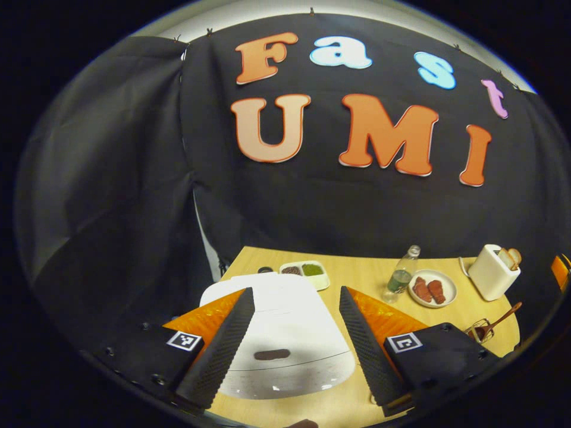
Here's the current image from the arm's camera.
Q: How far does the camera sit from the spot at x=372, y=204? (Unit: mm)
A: About 638 mm.
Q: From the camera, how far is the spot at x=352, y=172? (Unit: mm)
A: About 616 mm.
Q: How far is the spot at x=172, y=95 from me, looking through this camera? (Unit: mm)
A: About 617 mm.
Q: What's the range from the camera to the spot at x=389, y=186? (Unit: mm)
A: About 586 mm.
